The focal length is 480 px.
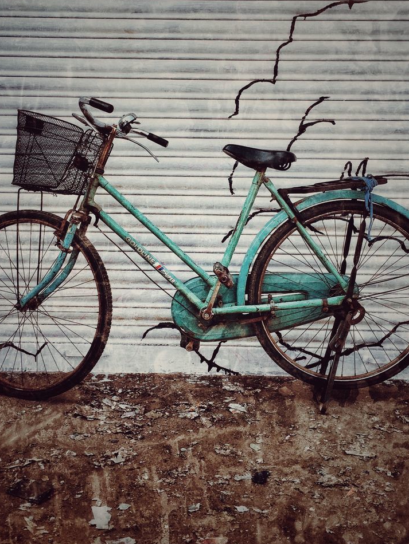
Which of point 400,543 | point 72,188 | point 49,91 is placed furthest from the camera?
point 49,91

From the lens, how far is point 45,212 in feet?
10.0

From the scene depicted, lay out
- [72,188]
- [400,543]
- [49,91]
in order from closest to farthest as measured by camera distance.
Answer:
[400,543] < [72,188] < [49,91]

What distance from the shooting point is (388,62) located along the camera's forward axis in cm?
343

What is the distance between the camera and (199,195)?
11.7 feet

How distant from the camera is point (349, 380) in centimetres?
335

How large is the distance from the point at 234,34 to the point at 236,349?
2.33m

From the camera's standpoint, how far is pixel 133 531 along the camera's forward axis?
7.59ft

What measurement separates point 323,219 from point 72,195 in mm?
1818

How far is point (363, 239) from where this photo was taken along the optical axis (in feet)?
11.8

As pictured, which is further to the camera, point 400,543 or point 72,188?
point 72,188

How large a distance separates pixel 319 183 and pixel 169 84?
133 cm

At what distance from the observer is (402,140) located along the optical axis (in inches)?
138

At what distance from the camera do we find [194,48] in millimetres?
3395

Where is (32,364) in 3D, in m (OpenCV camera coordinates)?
(-1.31, 0.71, 3.65)

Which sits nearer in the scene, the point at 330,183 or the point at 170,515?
the point at 170,515

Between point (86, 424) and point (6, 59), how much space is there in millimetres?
2646

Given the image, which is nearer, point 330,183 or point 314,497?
point 314,497

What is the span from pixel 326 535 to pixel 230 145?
7.04 feet

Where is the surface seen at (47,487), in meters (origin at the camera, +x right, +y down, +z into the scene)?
(-0.83, 1.14, 2.56)

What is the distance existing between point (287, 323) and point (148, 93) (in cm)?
194

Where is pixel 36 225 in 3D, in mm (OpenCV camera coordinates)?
(-1276, -358, 3592)

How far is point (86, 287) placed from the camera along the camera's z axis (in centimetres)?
366
